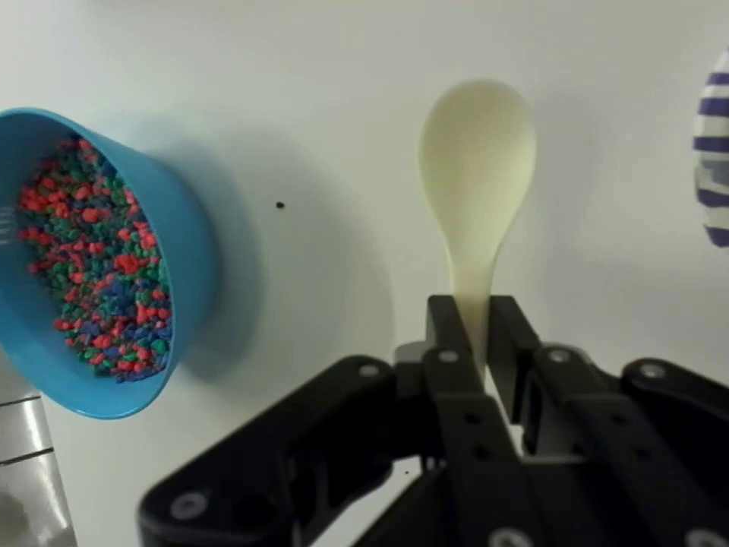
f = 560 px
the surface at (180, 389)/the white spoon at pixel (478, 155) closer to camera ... The white spoon at pixel (478, 155).
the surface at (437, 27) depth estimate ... 240 millimeters.
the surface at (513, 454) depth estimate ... 88 millimeters.
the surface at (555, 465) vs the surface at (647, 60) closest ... The surface at (555, 465).
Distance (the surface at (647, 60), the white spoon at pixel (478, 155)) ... 92 millimeters.
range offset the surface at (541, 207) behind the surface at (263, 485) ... 153 millimeters.
